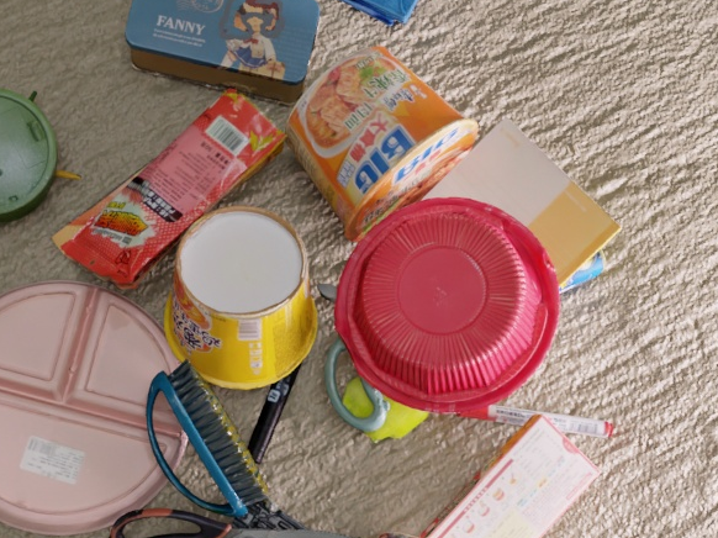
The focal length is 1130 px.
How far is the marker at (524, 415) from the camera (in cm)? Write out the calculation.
Opposite edges: (460, 413), (612, 435)
Physical size parallel to the image plane ≈ 14.2 cm
Size in the image = √((612 - 460)² + (435 - 413)²) = 154 px
Depth = focal length · physical size / size in the image = 1130 · 14.2 / 154 = 104.2 cm
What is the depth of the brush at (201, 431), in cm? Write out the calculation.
Opposite edges: (158, 372), (244, 518)
Physical size parallel to the image plane ≈ 14.6 cm
Size in the image = √((244 - 158)² + (518 - 372)²) = 169 px
Depth = focal length · physical size / size in the image = 1130 · 14.6 / 169 = 97.6 cm
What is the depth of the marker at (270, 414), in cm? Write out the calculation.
Opposite edges: (300, 365), (259, 463)
Physical size parallel to the image plane ≈ 9.6 cm
Size in the image = √((300 - 259)² + (463 - 365)²) = 106 px
Depth = focal length · physical size / size in the image = 1130 · 9.6 / 106 = 102.3 cm
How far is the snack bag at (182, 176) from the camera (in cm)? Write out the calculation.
Opposite edges: (84, 267), (257, 108)
Physical size parallel to the image plane ≈ 20.9 cm
Size in the image = √((257 - 84)² + (267 - 108)²) = 235 px
Depth = focal length · physical size / size in the image = 1130 · 20.9 / 235 = 100.5 cm
